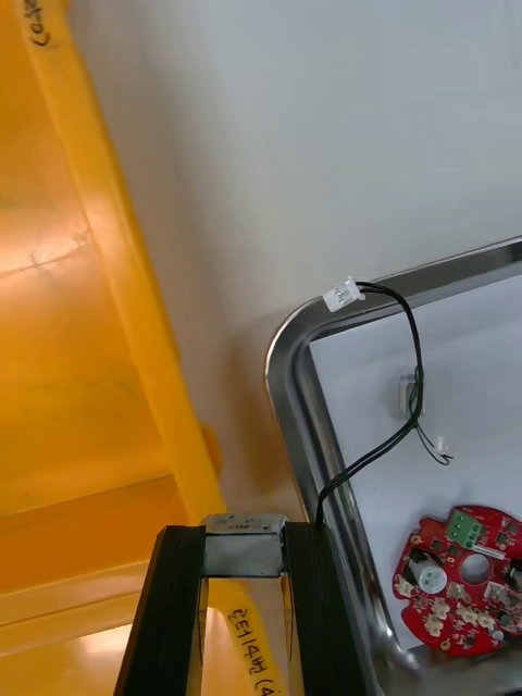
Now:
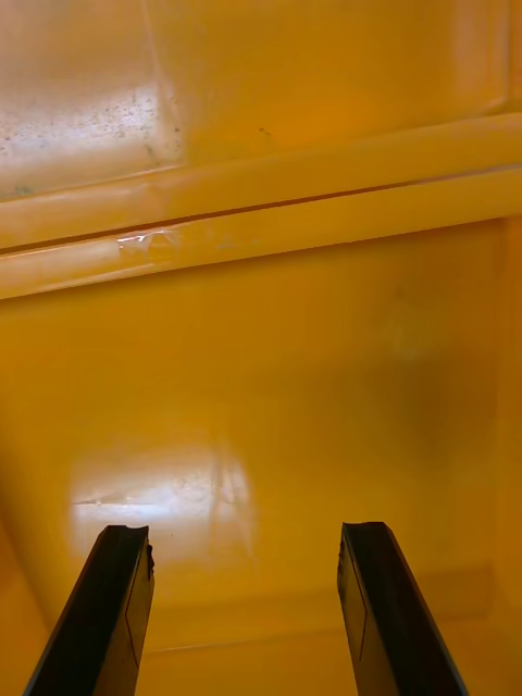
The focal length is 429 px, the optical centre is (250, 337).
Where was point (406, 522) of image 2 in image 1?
out of view
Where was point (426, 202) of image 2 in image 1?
[73, 623]
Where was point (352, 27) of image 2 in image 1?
[69, 428]
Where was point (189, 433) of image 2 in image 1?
out of view
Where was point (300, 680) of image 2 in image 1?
out of view
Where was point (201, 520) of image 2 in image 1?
out of view
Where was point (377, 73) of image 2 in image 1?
[96, 453]
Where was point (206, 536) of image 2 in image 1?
out of view
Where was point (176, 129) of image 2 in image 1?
out of view
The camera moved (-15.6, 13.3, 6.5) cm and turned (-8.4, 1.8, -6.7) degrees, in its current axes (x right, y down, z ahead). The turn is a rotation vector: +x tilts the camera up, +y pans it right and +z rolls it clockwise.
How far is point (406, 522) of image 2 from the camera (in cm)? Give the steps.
Same point in image 1: out of view, so can't triangulate
Depth by eye ≈ 26.2 cm
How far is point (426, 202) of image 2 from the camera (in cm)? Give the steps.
Same point in image 1: (73, 623)
Lens distortion: small
Without the rotation = (73, 623) rotated by (8.4, -1.8, 6.7) degrees = (45, 522)
Disparity in x = 45 − 426 = -381 px
Pixels from centre = 45 − 250 = -205 px
Depth = (focal length × move right − pixels from centre × move ahead) / disparity = (429 × (-15.6) − (-205) × 6.5) / (-381) = (-6692.4 − (-1332.5)) / (-381) = -5359.9 / (-381) = 14.1 cm
